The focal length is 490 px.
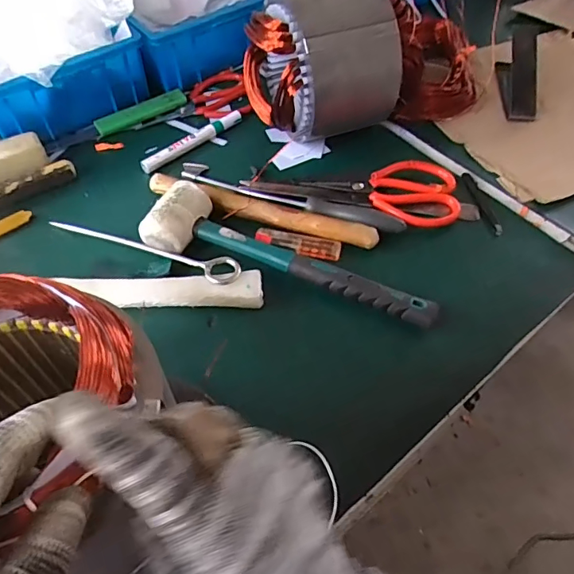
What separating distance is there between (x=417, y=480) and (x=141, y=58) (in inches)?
37.42

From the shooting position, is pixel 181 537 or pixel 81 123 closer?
pixel 181 537

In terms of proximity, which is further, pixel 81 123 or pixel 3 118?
pixel 81 123

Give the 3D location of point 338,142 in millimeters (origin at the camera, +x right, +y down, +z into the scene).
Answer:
(62, -175, 590)

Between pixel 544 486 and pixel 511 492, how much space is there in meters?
0.07

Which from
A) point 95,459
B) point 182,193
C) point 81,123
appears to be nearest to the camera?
point 95,459

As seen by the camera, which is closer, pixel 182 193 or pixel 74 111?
pixel 182 193

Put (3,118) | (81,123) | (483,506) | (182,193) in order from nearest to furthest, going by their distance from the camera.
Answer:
1. (182,193)
2. (3,118)
3. (81,123)
4. (483,506)

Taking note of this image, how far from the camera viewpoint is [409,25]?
0.50 metres

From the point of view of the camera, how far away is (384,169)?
1.769ft

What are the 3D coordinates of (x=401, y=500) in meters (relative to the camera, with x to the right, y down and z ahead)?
(0.243, 0.454, 1.035)

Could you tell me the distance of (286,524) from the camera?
7.75 inches

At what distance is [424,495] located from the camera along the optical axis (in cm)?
103.9

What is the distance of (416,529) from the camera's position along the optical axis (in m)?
1.02

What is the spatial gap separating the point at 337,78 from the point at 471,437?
903 millimetres

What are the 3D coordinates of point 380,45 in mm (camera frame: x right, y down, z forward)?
(90, -233, 470)

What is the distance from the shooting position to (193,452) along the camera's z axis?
18.4 centimetres

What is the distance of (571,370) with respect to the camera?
1.18 meters

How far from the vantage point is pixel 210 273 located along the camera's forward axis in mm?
447

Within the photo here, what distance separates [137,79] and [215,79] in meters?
0.11

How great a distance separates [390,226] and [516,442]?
841mm

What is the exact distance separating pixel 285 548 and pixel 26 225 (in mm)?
449

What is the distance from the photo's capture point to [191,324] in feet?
1.43
